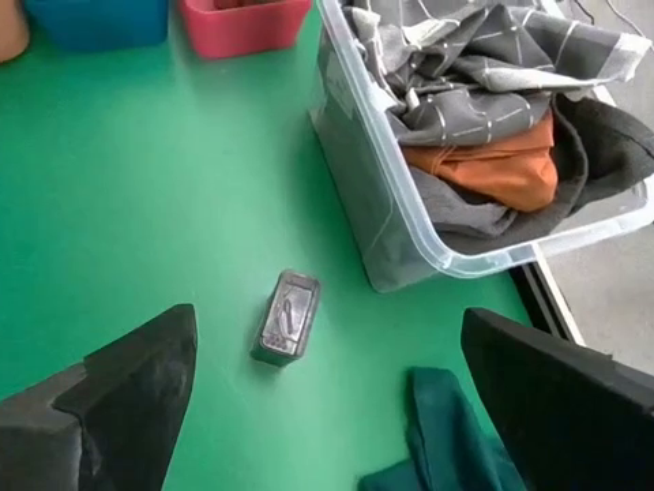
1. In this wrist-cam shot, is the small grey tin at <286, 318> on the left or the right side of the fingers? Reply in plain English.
Confirmed: left.
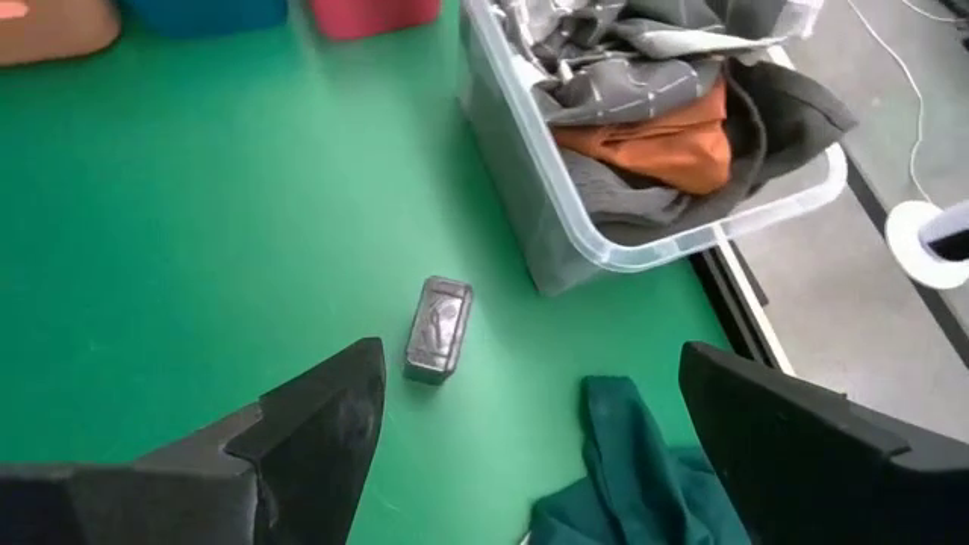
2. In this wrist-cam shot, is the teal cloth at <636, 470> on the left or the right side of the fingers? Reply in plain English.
Confirmed: right.
